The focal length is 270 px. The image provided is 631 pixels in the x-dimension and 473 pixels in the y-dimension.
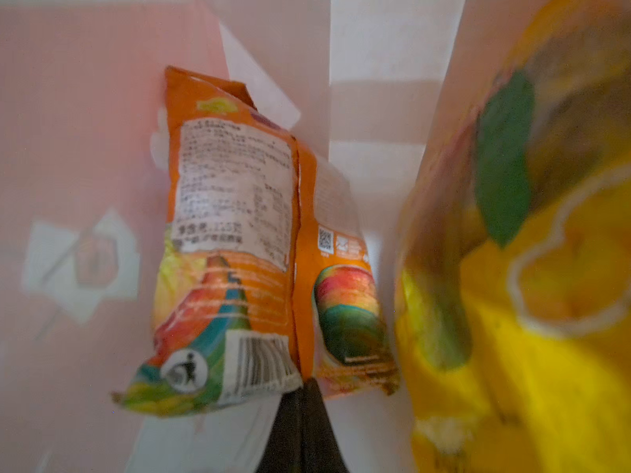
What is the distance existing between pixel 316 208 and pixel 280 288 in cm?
4.2

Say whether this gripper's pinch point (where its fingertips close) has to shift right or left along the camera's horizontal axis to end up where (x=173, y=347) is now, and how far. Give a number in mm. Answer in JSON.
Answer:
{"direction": "left", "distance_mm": 35}

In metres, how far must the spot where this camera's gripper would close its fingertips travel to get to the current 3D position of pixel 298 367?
0.007

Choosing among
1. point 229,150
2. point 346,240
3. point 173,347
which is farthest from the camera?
point 346,240

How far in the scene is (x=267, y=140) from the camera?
0.111 meters

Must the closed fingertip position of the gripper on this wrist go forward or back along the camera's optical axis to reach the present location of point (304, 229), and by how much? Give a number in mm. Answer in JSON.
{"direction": "forward", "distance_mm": 21}

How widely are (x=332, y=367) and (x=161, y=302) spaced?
6.5cm

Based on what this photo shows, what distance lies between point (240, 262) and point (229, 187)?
1.02 inches

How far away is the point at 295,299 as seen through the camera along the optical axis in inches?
4.02

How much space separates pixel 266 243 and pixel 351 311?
46 mm

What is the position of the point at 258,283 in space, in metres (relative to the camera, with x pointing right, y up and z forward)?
(-0.020, -0.015, 0.088)

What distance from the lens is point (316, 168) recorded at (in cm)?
12.9

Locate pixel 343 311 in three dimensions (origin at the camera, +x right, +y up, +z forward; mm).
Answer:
(11, -29, 111)

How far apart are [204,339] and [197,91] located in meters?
0.094

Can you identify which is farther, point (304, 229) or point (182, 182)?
point (304, 229)

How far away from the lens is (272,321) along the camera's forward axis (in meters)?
0.088

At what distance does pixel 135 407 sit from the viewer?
0.230 ft

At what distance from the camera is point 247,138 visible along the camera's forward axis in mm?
105

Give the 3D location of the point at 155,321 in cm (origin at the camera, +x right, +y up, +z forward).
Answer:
(-4.9, -2.4, 7.9)

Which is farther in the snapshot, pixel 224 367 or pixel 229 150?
pixel 229 150

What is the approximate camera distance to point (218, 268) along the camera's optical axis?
0.084m

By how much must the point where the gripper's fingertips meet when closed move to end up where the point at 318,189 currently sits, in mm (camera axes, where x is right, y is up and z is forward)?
(6, 72, 32)

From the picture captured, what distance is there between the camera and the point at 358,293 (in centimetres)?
11.7

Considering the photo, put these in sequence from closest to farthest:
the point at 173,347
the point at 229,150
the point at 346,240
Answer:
the point at 173,347
the point at 229,150
the point at 346,240

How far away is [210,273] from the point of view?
0.082m
